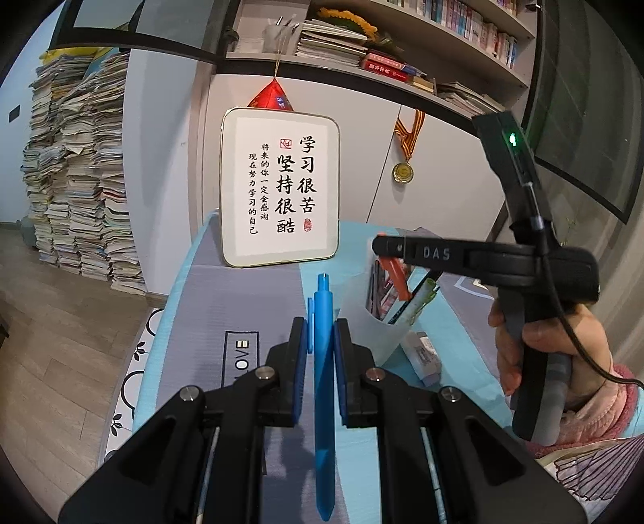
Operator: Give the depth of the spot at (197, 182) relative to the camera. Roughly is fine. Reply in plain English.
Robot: The spot at (197, 182) sits about 628 millimetres away.
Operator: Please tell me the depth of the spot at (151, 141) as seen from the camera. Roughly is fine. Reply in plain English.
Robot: I'd estimate 484 millimetres.
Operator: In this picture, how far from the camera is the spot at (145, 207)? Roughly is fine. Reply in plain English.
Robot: 595 millimetres from the camera.
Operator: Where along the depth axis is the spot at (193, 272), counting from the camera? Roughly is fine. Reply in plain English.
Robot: It's roughly 324 millimetres from the lens.
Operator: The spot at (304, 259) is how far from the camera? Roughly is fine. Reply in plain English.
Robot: I'd say 401 millimetres.
